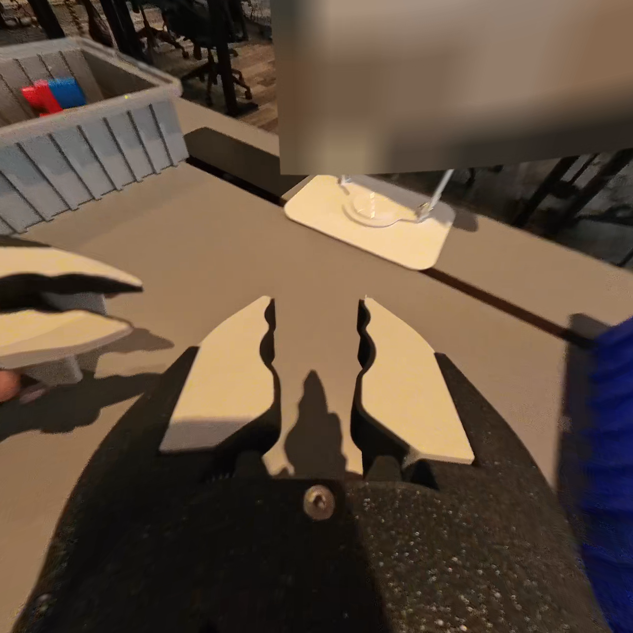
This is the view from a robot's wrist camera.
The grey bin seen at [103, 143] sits 34.8 cm from the camera.
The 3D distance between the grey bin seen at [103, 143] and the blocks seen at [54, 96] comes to 19.7 cm.
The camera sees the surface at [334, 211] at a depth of 39.2 cm.
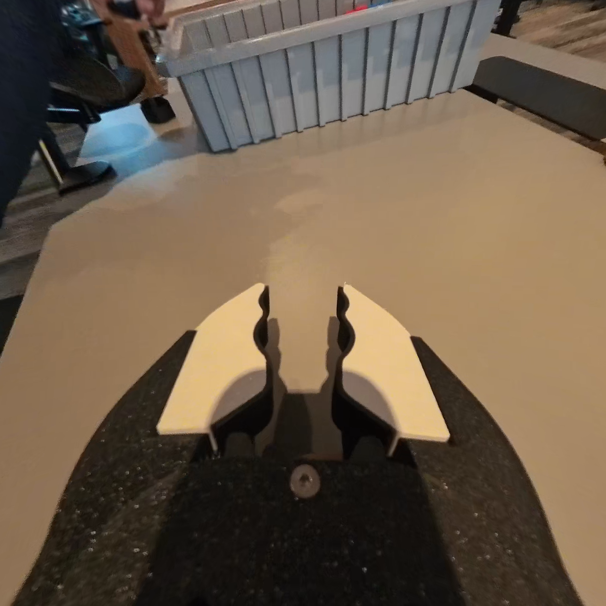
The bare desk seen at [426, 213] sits 23.8 cm from the camera.
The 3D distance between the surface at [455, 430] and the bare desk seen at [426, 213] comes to 22.3 cm.
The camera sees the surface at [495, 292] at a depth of 18.5 cm.
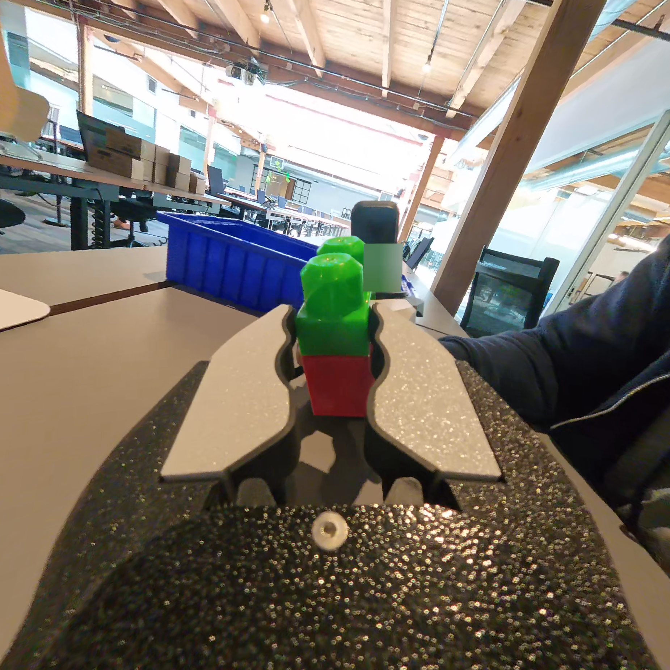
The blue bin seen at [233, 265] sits 45.0 cm from the camera.
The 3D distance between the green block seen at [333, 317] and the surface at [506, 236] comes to 487.3 cm.
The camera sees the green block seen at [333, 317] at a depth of 12.1 cm.
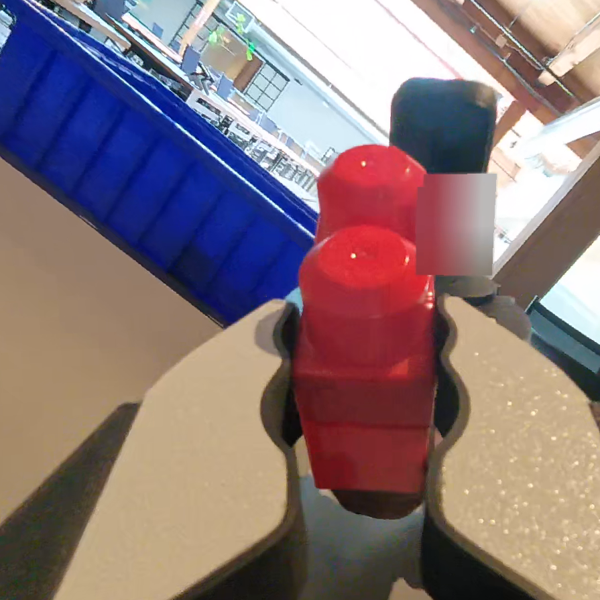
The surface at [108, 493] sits 7.7 cm from the camera.
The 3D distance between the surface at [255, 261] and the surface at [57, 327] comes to 18.9 cm.
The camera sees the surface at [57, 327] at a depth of 29.5 cm.
